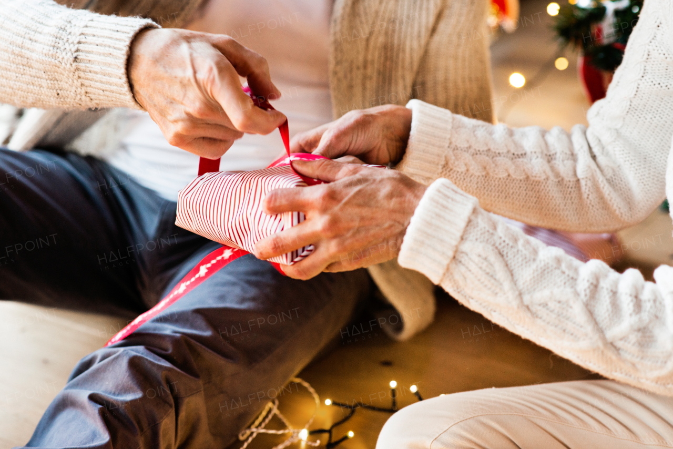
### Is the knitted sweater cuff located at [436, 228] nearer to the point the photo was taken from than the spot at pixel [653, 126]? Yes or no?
Yes.

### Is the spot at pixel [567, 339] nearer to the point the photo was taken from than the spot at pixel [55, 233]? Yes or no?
Yes.

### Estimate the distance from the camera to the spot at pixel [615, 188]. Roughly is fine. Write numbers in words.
Seventy-one centimetres.

